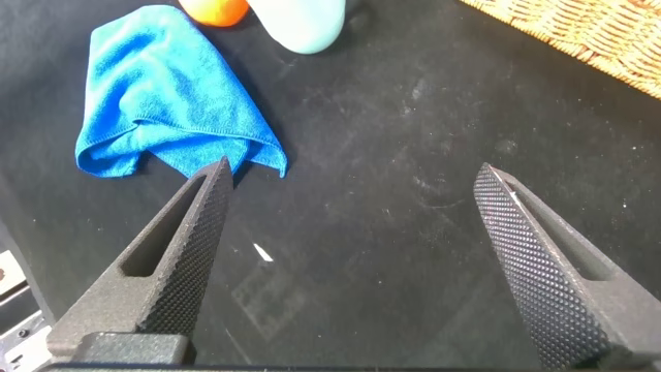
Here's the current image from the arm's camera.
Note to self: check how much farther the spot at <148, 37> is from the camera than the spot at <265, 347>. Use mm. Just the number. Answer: 69
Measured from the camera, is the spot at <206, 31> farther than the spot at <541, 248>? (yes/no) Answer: Yes.
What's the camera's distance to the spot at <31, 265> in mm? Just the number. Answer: 338
